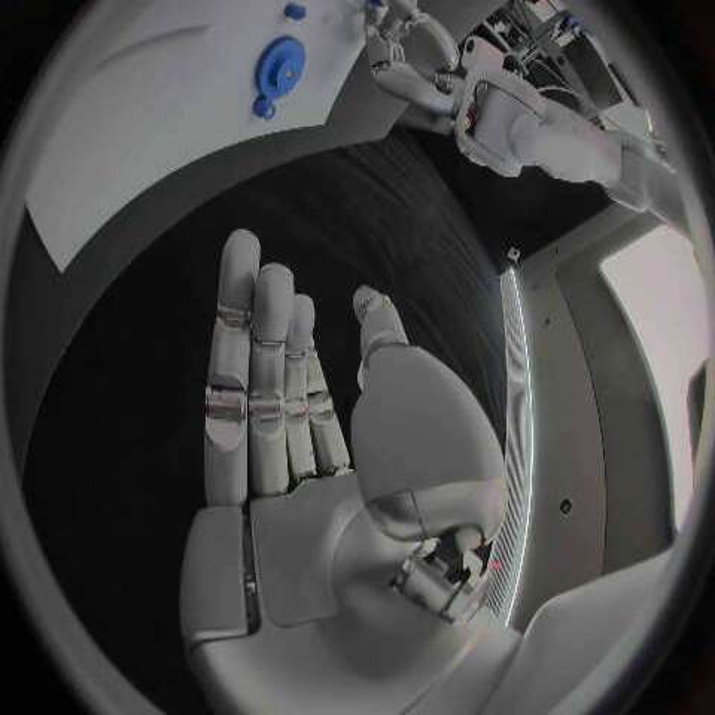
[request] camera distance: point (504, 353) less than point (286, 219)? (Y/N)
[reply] N
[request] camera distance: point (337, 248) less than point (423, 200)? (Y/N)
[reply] Y
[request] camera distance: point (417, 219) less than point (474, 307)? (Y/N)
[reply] Y
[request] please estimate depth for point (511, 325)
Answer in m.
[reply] Approximately 1.68 m
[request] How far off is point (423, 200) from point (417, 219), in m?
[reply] Approximately 0.28 m
